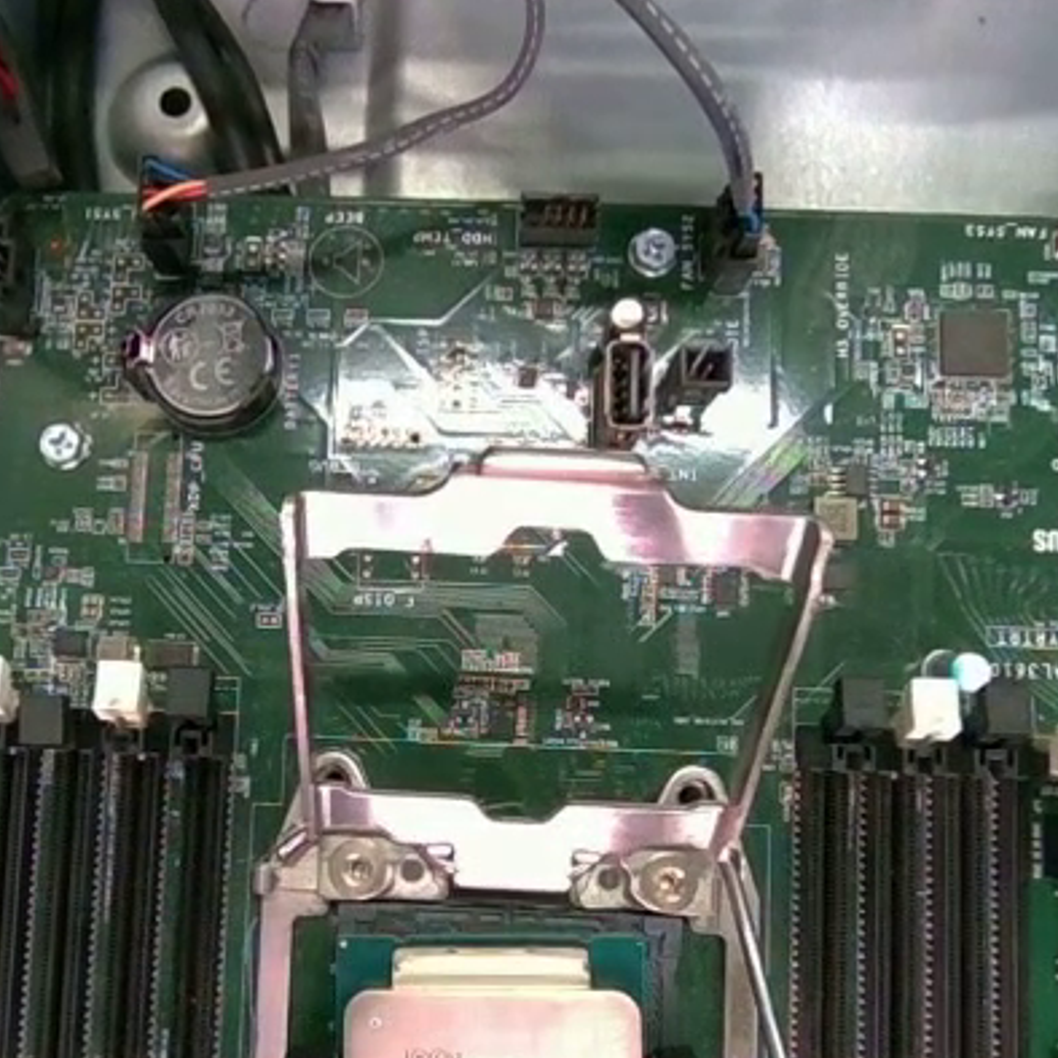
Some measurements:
is the coin battery over 0.05 metres wide
Answer:
No
How much distance separates the camera from the coin battery?
Answer:
Approx. 0.167 metres
